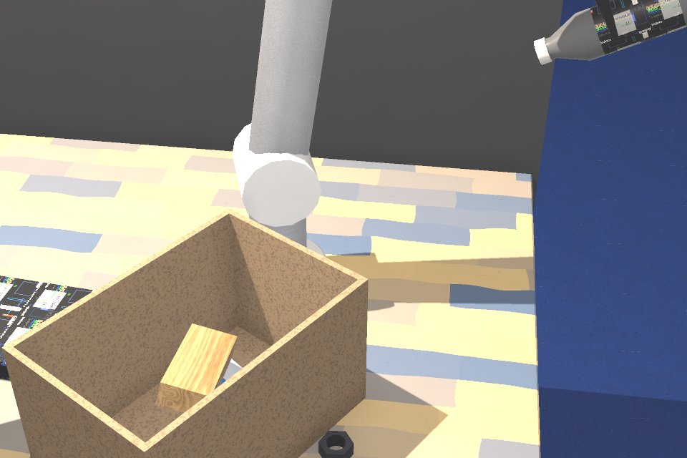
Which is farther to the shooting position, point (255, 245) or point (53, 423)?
point (255, 245)

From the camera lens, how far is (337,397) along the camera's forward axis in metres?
1.059

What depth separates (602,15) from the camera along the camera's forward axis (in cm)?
111.5

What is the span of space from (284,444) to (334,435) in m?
0.063

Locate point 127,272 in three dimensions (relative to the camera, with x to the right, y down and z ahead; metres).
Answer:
(-0.223, 0.045, 1.020)

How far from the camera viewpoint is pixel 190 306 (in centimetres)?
111.7

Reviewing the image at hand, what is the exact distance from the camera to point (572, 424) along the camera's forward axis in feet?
7.448

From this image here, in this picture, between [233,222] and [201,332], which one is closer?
[201,332]

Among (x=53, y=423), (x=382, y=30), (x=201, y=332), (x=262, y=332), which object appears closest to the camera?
(x=53, y=423)

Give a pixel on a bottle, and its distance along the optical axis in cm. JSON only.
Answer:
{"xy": [596, 34], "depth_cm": 114.1}

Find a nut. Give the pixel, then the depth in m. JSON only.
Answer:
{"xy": [335, 441], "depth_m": 1.050}

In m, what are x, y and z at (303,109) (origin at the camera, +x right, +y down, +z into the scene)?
(-0.045, -0.133, 1.106)

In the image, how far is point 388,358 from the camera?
3.821 feet

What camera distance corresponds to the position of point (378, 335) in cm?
119.7

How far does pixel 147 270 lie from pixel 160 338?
0.099 m

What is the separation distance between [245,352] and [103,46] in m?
0.565

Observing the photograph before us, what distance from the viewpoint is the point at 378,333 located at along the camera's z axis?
1.199 meters

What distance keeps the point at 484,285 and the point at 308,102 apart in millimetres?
350

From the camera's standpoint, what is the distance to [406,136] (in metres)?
1.484
